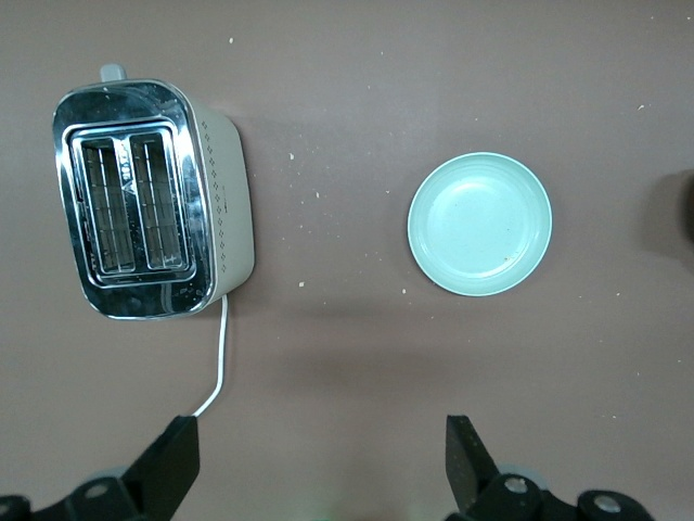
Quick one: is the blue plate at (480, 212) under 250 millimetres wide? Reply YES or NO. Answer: YES
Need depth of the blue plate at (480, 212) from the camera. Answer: 23.3 inches
